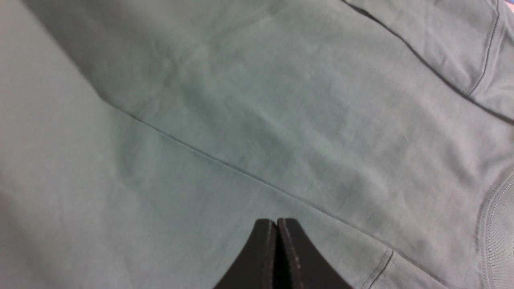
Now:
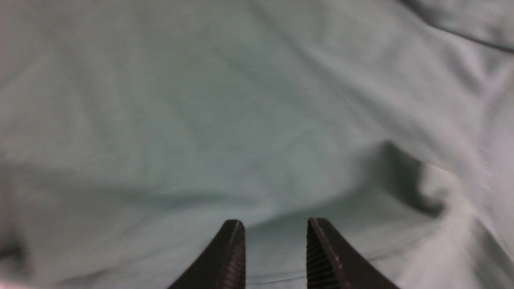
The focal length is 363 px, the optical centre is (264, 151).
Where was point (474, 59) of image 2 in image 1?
[469, 161]
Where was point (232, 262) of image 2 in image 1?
on the gripper
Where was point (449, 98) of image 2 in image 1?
[448, 191]
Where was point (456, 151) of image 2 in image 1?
[455, 240]
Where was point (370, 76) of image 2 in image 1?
[377, 166]
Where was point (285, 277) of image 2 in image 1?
out of view
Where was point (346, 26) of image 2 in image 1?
[358, 125]
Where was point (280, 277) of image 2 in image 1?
out of view
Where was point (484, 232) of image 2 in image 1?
out of view
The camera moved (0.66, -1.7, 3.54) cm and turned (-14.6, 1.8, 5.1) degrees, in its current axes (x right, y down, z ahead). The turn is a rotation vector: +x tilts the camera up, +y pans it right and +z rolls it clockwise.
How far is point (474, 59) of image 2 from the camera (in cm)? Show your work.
Same point in image 1: (469, 161)
Lens distortion: small
With the camera's turn undone = (469, 161) rotated by (14.6, -1.8, -5.1) degrees = (456, 49)
Disparity in x = 456 - 474 = -18 px
Pixels from centre = 456 - 264 = 192 px
Depth = (focal length * move right - pixels from centre * move ahead) / disparity = (363 * 0.66 - 192 * 3.54) / (-18) = (239.58 - 679.68) / (-18) = -440.1 / (-18) = 24.5 cm
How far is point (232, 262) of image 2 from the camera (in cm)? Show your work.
Same point in image 1: it moves with the camera, so can't triangulate
Estimated depth: about 8.7 cm
